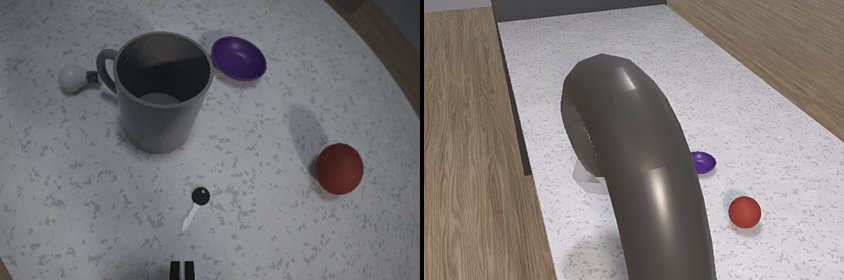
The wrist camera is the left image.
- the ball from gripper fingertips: 0.213 metres
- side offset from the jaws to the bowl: right: 0.083 metres
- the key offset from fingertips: right: 0.017 metres; up: 0.004 metres; forward: 0.116 metres
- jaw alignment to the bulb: left: 0.125 metres; up: 0.146 metres
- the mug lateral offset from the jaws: left: 0.025 metres
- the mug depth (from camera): 0.266 metres
